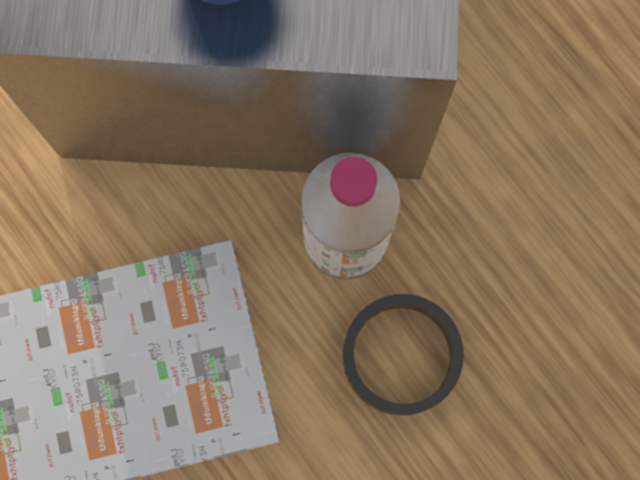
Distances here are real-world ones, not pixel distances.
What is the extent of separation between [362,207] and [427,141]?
0.324 ft

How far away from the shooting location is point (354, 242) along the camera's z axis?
727mm

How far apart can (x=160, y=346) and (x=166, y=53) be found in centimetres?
26.8

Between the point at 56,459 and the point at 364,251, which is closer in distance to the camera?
the point at 364,251

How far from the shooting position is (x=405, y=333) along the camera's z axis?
0.850m

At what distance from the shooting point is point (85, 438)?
0.818 meters

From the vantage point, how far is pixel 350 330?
32.52 inches

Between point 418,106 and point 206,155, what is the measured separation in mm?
211

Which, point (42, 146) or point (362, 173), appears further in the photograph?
point (42, 146)

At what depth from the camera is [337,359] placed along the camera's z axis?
0.845 metres

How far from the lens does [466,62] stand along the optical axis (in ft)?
2.939

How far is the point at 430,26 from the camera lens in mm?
655

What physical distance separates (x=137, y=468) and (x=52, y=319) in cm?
13.3

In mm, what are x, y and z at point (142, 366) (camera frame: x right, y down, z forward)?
(-137, 97, 829)

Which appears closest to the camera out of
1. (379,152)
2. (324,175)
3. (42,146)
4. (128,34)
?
(128,34)

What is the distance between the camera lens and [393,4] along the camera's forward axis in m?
0.657

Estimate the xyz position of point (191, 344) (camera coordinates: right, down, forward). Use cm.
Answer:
(-9.9, 8.1, 83.3)
